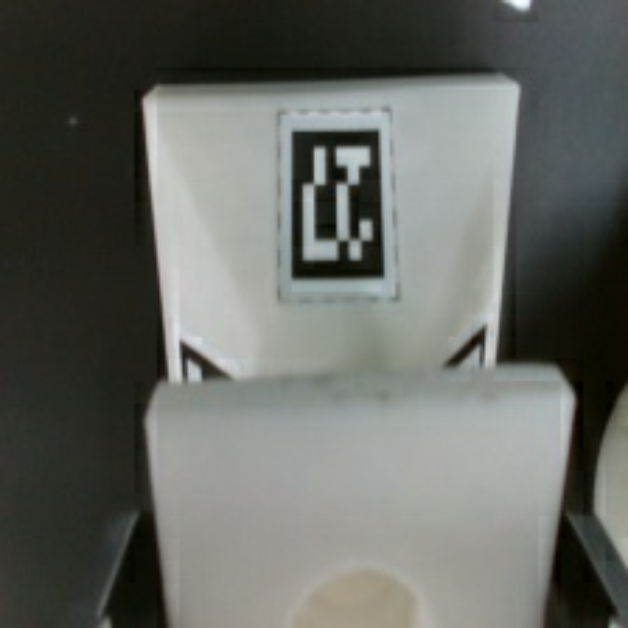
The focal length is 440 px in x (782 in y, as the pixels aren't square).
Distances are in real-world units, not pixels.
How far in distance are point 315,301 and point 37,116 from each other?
75mm

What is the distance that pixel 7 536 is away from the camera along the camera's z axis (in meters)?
0.137

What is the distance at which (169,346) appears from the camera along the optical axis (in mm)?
106

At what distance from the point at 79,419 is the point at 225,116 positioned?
7.2cm

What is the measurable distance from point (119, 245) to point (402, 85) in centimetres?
7.6

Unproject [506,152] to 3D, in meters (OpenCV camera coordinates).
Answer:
(0.041, -0.019, 0.097)

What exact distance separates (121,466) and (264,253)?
0.224 feet

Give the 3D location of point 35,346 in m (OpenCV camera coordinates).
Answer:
(-0.079, 0.006, 0.123)

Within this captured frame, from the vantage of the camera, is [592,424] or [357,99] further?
[592,424]

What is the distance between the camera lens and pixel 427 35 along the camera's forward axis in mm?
109

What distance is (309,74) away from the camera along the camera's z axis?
0.109m

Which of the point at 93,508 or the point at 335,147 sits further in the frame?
the point at 93,508

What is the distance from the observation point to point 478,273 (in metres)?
0.098

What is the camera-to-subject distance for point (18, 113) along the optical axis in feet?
0.360

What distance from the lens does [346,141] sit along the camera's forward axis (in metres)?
0.096

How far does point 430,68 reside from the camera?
11.1cm

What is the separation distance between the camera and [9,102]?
4.30 inches

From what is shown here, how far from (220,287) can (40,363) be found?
6.3 centimetres

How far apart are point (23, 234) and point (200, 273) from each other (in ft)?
0.178

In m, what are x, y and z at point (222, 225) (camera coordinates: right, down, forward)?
(-0.021, -0.010, 0.097)

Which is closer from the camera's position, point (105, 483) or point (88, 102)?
point (88, 102)
